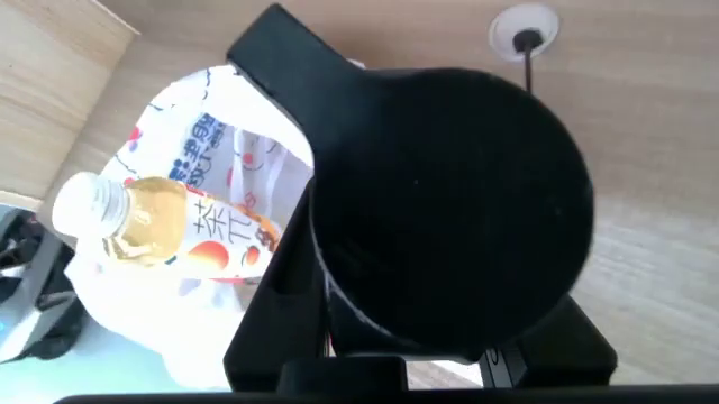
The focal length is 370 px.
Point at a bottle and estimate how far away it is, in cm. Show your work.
Position in the image: (171, 229)
Opposite edges: (156, 267), (175, 181)
Apparent size = √((175 - 156)² + (267 - 181)²) = 88 px
True size ≈ 6.2 cm
Distance from the camera = focal length · true size / apparent size = 370 · 6.2 / 88 = 26.1 cm
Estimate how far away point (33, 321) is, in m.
1.293
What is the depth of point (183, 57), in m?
0.530
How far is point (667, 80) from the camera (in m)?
0.273
